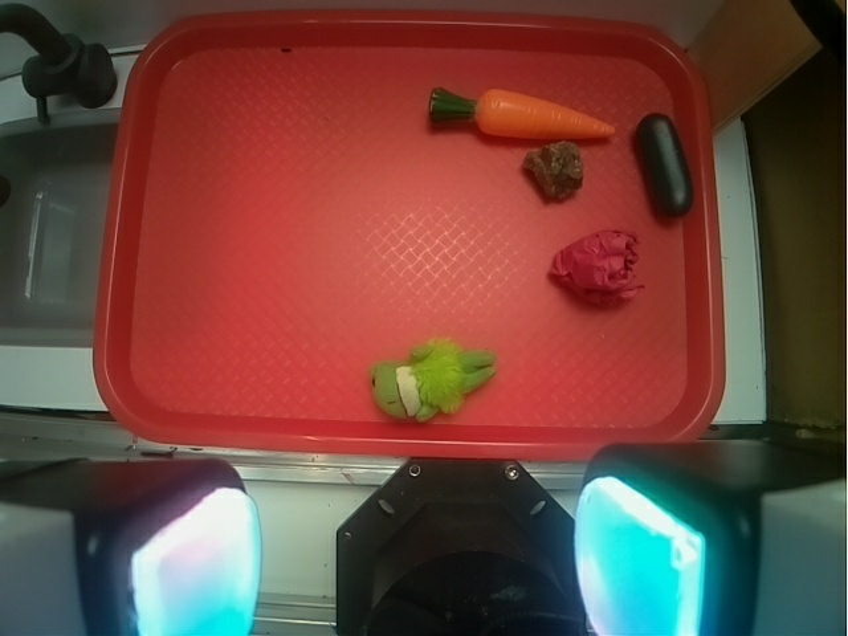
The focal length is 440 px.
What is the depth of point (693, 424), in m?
0.269
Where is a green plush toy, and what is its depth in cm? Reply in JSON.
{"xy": [431, 378], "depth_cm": 25.5}
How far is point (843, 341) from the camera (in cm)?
23.5
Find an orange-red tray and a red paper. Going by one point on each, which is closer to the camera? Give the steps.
Orange-red tray: at (293, 224), depth ≈ 30.1 cm
Red paper: at (598, 265), depth ≈ 25.1 cm
Compare the depths: 25.1 < 30.1
Closer: red paper
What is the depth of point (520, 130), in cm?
29.1
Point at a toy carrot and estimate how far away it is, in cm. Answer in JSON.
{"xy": [524, 114], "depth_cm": 28.5}
